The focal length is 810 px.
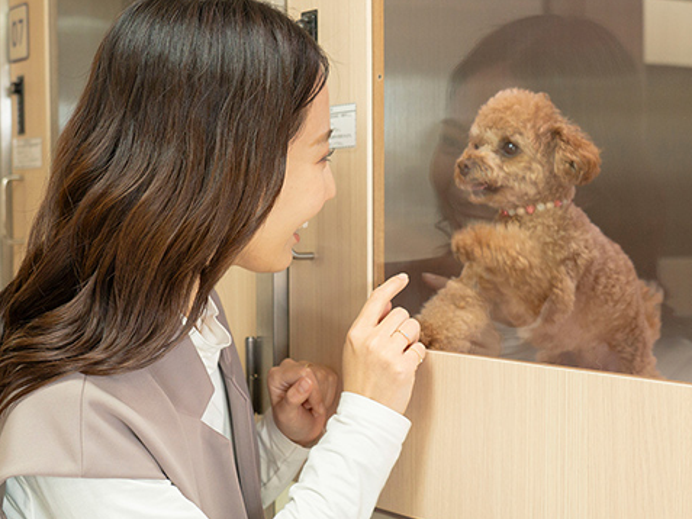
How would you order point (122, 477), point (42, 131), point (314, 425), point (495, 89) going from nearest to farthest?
1. point (122, 477)
2. point (495, 89)
3. point (314, 425)
4. point (42, 131)

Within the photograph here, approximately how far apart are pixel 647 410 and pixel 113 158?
535 mm

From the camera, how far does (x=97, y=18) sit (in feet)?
5.28

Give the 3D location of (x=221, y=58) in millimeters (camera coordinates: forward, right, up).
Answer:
(767, -117, 189)

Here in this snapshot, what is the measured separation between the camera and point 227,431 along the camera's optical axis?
917mm

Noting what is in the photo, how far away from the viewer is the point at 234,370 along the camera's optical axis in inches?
37.1

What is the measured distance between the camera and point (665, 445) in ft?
2.30

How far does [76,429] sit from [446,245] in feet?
1.41

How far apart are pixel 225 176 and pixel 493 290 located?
0.31 meters

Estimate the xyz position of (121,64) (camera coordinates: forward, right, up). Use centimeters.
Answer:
(78, -22, 19)

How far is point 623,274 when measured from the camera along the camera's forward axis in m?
0.74

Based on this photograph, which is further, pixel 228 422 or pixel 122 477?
pixel 228 422

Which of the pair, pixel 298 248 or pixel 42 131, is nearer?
pixel 298 248

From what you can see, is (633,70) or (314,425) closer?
(633,70)

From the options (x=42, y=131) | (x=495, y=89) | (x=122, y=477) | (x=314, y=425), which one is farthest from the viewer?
(x=42, y=131)

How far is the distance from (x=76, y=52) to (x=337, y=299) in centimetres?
92

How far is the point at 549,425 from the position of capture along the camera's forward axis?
0.79m

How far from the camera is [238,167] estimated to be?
2.51 ft

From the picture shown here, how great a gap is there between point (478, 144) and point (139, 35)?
36 cm

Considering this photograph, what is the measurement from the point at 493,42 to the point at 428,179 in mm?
163

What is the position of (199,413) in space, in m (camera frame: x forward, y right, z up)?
(0.83, -0.15, -0.16)

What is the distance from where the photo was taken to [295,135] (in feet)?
2.70

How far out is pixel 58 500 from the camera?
699 millimetres
